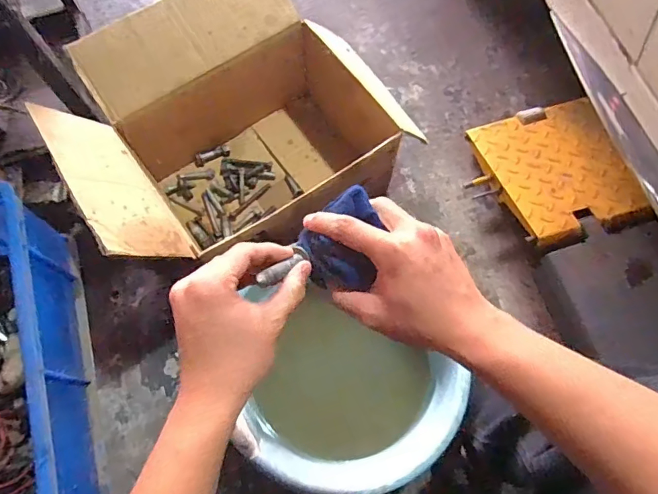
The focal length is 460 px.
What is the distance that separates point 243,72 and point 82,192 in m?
0.423

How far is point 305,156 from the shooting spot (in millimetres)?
1015

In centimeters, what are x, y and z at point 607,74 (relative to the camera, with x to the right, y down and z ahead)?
(48.5, -29.8, 84.0)

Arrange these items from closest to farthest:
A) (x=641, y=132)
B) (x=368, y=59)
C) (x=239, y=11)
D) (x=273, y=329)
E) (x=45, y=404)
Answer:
(x=273, y=329) < (x=45, y=404) < (x=641, y=132) < (x=239, y=11) < (x=368, y=59)

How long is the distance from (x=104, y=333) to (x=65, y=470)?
39.1 cm

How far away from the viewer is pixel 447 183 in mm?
1001

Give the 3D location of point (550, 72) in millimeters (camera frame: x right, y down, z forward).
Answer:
(505, -397, 1097)

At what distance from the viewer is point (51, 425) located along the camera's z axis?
0.518m

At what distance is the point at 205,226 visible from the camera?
95.8 centimetres

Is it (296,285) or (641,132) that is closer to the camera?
(296,285)

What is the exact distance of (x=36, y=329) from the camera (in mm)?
550

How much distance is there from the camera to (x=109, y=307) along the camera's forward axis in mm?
894

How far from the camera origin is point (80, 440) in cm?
57.8

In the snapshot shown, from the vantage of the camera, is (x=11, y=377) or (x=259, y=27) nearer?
(x=11, y=377)

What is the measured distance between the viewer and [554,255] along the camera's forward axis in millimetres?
853

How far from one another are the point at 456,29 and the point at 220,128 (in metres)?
0.647

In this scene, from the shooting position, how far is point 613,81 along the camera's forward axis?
83.2 cm

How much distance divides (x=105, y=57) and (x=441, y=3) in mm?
838

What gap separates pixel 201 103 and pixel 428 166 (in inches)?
19.24

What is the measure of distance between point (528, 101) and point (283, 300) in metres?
0.967

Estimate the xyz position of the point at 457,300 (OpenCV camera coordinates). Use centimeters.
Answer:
(9.2, 3.9, 33.3)

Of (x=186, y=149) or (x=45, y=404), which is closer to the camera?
(x=45, y=404)

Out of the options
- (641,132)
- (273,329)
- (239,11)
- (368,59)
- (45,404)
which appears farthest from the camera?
(368,59)
